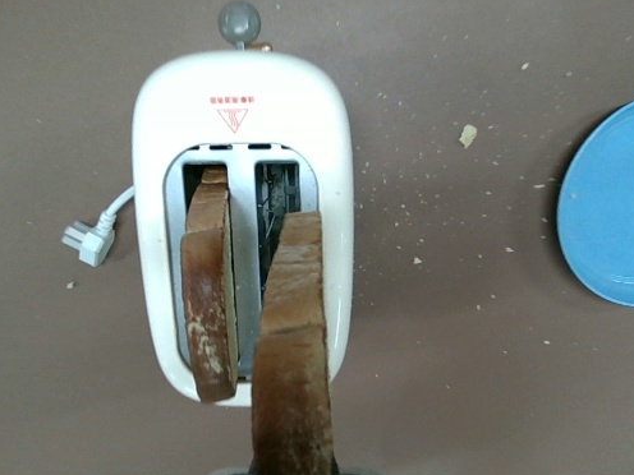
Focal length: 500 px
Operator: What depth would a depth sensor at the camera report for the white toaster at [242, 87]?
Robot: 27.3 centimetres
Operator: What is the true 3D distance from the white toaster at [242, 87] to the brown toasted bread slice at [295, 330]?
Robot: 18.6 centimetres
Operator: Roughly how far is pixel [327, 384] from pixel [113, 9] in the actual scene?
Robot: 40.5 centimetres
Operator: Check whether the distance from the camera to the brown toasted bread slice at [295, 330] exceeds 9.6 centimetres. Return a boolean.
Robot: True
Operator: Estimate the distance from the camera to pixel [327, 384].
Robot: 11.9 centimetres
